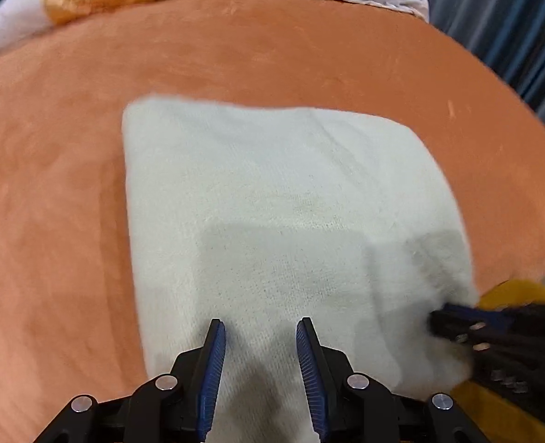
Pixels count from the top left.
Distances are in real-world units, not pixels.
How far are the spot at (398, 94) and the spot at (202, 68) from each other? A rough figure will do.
31 cm
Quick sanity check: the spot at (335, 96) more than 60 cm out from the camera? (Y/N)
N
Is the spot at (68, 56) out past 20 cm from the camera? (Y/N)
Y
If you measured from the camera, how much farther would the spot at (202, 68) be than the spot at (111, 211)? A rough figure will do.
15 cm
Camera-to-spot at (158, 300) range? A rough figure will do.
15 cm
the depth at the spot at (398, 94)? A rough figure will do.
41 cm
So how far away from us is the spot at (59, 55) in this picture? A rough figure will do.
41 cm
